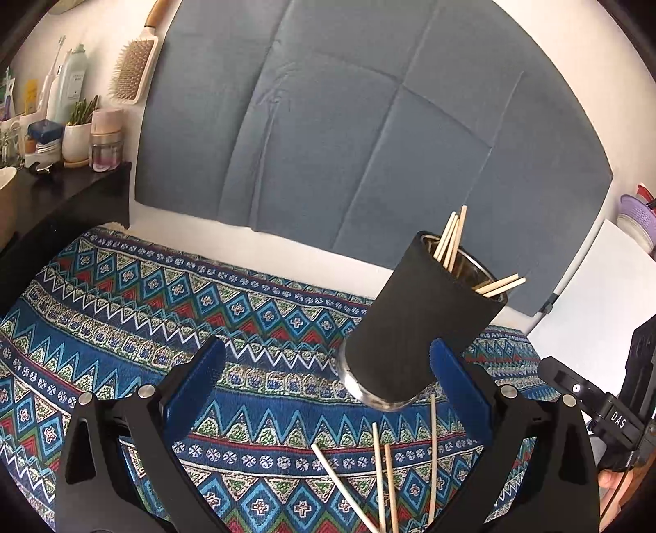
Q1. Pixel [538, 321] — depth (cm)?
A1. 69.4cm

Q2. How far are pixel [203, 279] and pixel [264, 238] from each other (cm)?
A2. 16.4cm

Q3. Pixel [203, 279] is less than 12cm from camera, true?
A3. no

